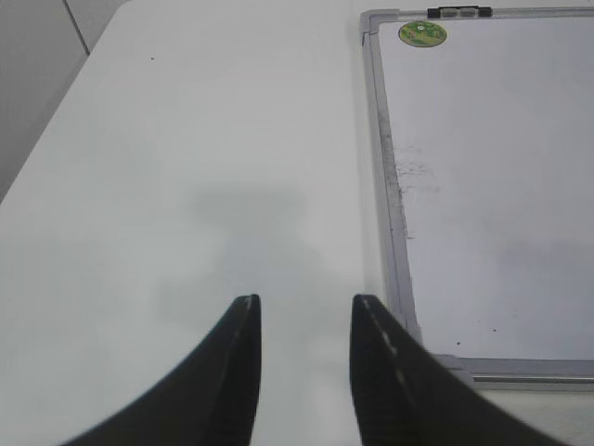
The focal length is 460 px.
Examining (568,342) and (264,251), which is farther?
(264,251)

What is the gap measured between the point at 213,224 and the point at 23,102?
0.268m

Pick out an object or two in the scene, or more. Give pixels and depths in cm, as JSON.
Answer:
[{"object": "board", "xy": [492, 186], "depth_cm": 39.3}]

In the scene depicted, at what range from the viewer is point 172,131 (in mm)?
459

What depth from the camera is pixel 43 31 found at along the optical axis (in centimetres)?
49.6

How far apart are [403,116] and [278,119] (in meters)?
0.124

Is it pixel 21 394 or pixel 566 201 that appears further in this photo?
pixel 566 201

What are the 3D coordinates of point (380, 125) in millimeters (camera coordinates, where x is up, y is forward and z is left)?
(80, 448, -82)

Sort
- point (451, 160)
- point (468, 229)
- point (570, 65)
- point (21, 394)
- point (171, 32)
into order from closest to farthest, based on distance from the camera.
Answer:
point (21, 394), point (468, 229), point (451, 160), point (570, 65), point (171, 32)

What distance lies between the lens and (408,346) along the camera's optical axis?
90 mm

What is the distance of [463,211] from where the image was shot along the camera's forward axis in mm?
378

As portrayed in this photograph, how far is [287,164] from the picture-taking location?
1.387ft

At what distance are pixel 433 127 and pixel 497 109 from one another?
0.229 feet

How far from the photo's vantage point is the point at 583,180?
0.391 metres

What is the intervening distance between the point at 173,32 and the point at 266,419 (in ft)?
1.561

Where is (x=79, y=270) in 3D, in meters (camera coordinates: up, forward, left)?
(-0.050, 0.360, 0.170)

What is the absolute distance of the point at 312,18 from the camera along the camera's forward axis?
582 mm

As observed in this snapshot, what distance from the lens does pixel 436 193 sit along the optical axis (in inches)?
15.37
